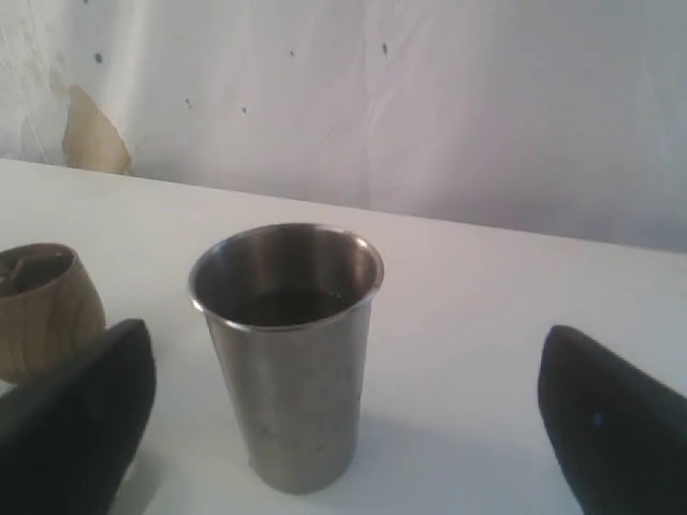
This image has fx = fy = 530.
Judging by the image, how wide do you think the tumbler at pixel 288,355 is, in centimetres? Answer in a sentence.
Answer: For the tumbler at pixel 288,355, the width is 7.1 cm.
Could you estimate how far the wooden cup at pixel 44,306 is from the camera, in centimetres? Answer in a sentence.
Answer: The camera sees the wooden cup at pixel 44,306 at a depth of 33.5 cm.
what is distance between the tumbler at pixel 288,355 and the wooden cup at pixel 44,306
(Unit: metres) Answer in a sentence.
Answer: The segment joining the tumbler at pixel 288,355 and the wooden cup at pixel 44,306 has a length of 0.204 m.
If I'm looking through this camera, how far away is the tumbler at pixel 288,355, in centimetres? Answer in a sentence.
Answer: The tumbler at pixel 288,355 appears at a camera distance of 21.6 cm.
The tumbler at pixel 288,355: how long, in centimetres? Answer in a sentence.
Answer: Lengthwise, the tumbler at pixel 288,355 comes in at around 13.2 cm.
